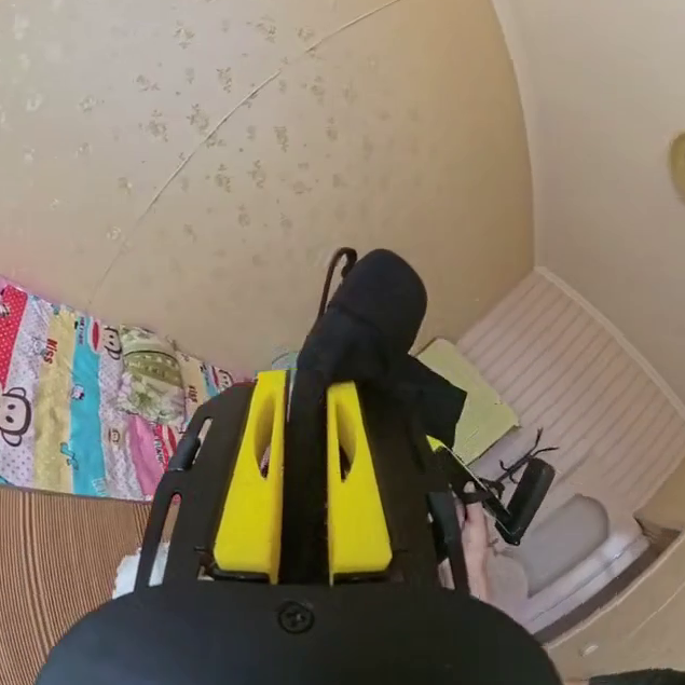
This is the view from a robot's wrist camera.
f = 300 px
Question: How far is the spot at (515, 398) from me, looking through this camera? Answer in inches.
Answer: 99.0 inches

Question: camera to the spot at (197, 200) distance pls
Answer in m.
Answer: 1.117 metres

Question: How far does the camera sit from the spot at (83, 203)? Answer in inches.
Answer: 32.8 inches

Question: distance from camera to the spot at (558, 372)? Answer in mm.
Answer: 2407 millimetres

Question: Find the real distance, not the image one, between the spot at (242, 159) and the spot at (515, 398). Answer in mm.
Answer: 2740 millimetres

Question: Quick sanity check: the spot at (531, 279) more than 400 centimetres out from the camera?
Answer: no

